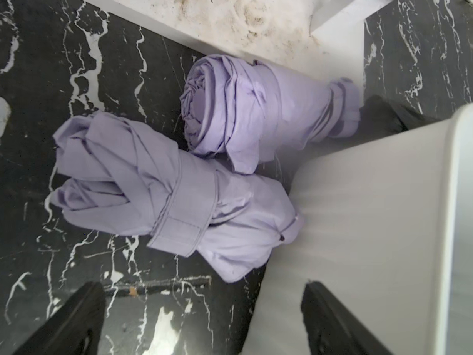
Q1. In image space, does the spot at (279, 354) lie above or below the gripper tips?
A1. Below.

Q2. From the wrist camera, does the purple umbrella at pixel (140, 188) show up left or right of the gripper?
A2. Left.

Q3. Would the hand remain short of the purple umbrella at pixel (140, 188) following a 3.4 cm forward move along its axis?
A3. Yes.

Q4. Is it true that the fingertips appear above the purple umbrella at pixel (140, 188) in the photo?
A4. No.

